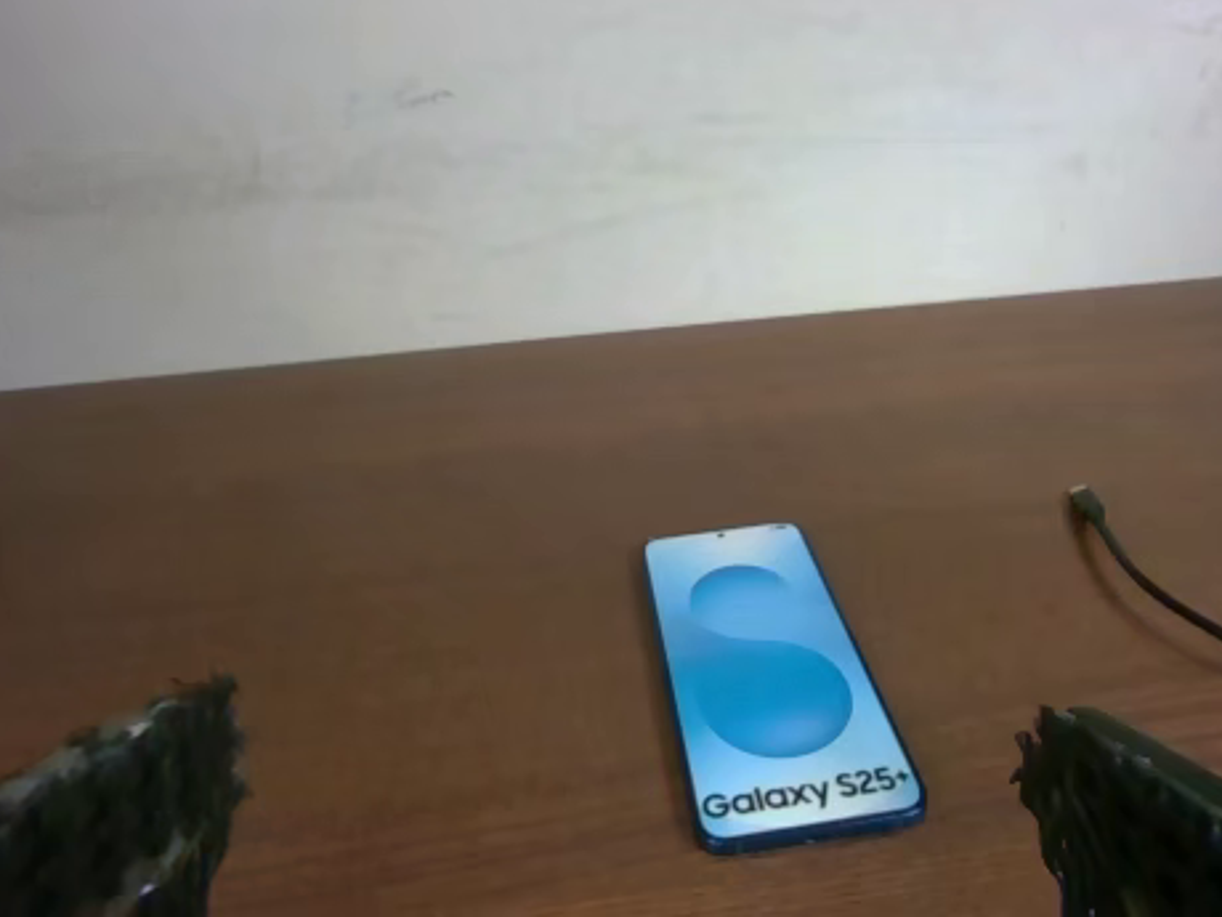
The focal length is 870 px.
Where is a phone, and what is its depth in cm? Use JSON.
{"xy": [798, 766], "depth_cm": 29.5}
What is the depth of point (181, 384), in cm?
59.2
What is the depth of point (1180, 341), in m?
0.571
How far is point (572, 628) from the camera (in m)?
0.360
